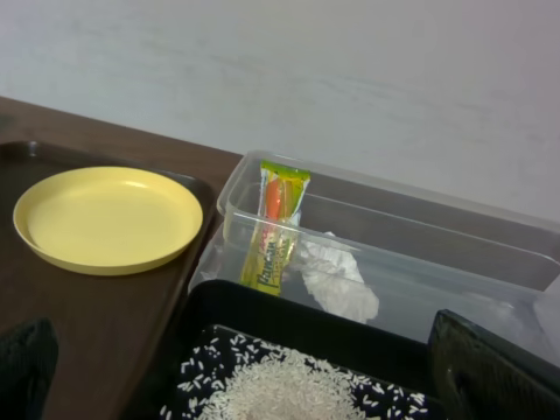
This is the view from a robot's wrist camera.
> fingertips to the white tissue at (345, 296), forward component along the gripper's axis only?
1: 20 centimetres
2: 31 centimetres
1
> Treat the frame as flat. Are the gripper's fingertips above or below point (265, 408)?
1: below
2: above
2
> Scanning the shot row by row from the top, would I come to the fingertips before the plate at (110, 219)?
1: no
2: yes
1
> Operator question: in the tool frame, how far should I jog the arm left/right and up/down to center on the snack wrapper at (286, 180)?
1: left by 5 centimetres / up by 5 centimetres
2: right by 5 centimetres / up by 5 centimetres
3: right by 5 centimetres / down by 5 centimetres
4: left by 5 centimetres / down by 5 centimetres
3
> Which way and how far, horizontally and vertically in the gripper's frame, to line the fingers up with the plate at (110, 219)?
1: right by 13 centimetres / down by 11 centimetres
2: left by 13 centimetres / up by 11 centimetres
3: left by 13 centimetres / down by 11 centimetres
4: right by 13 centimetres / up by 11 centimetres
3
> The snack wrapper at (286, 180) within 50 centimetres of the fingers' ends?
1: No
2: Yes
2
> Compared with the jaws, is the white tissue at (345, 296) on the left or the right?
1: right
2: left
1
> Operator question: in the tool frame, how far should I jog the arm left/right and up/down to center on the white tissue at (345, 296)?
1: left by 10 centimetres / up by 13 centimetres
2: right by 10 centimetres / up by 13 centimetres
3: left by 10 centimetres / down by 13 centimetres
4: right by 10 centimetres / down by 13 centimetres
4
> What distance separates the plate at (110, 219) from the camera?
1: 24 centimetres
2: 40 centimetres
2
